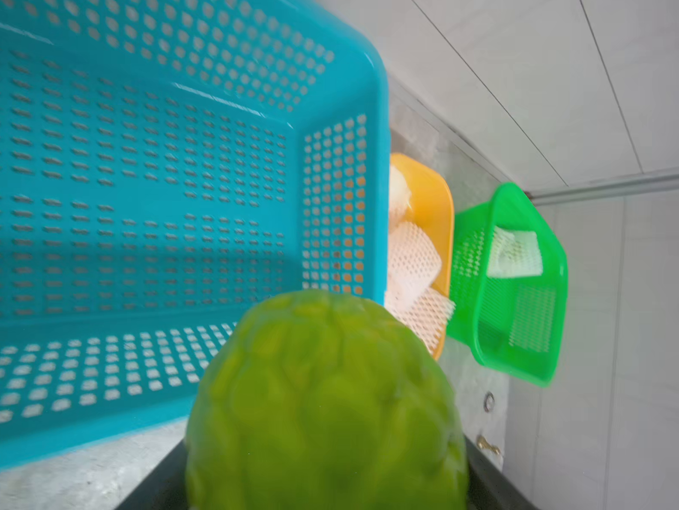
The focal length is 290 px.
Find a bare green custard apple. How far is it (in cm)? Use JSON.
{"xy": [324, 423], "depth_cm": 5.6}
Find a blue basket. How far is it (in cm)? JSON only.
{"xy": [158, 140], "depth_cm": 23.4}
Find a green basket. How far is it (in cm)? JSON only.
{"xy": [509, 315], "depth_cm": 64.8}
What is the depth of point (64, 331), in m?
0.201
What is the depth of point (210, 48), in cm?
21.7
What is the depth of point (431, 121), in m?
0.463
